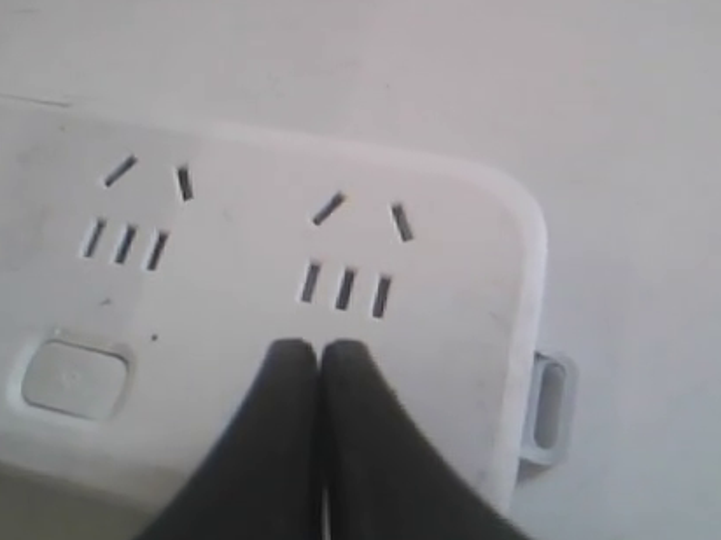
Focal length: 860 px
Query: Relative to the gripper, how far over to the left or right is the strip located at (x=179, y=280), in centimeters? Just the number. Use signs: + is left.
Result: +1.9
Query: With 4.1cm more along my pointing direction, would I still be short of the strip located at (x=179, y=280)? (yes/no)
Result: no
